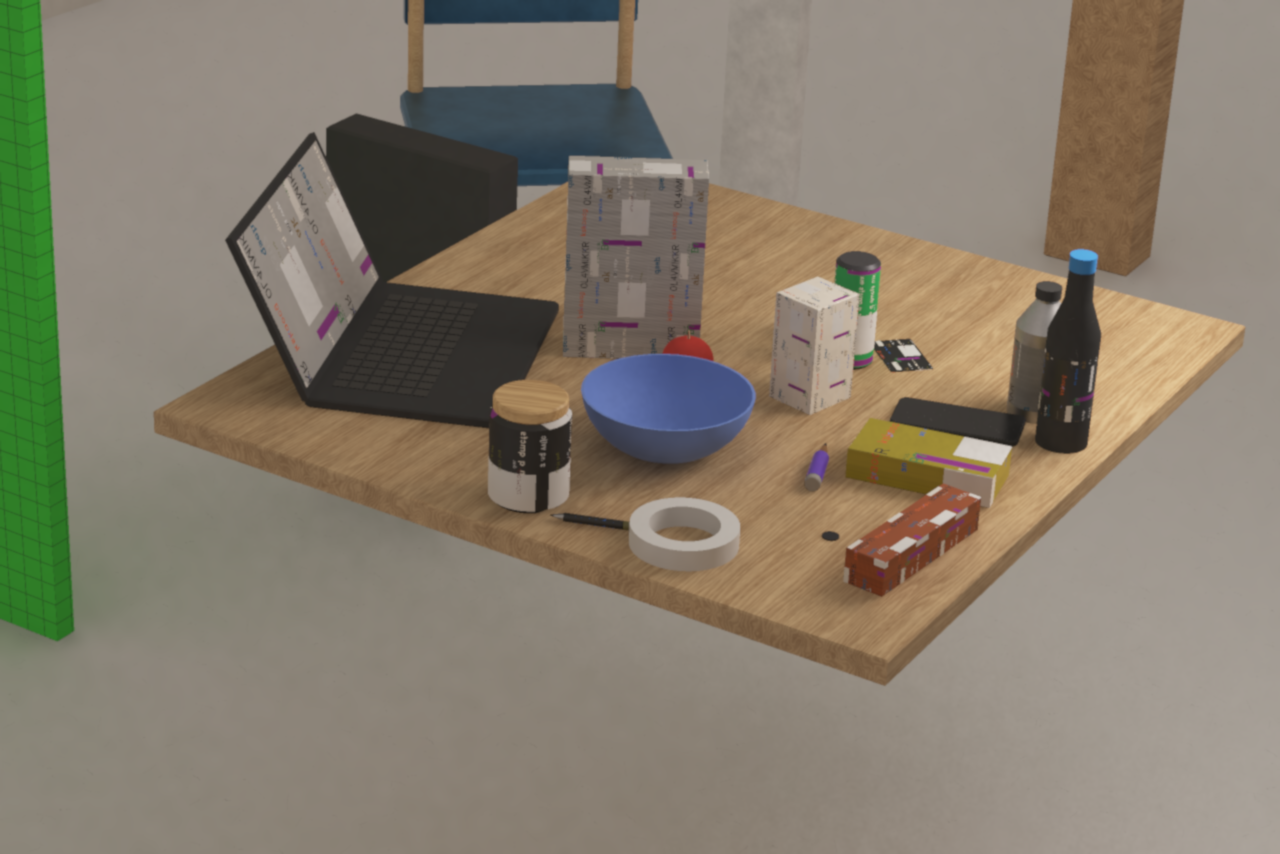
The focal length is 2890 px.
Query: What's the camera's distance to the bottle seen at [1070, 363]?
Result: 3.20 m
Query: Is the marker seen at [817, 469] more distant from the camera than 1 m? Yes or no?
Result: yes
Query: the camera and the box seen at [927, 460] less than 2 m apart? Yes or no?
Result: no
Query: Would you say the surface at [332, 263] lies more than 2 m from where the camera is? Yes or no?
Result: yes
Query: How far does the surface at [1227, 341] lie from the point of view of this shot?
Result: 3.54 m
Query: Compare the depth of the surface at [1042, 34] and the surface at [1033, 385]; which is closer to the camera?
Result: the surface at [1033, 385]
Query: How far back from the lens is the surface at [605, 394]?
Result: 3.25 m
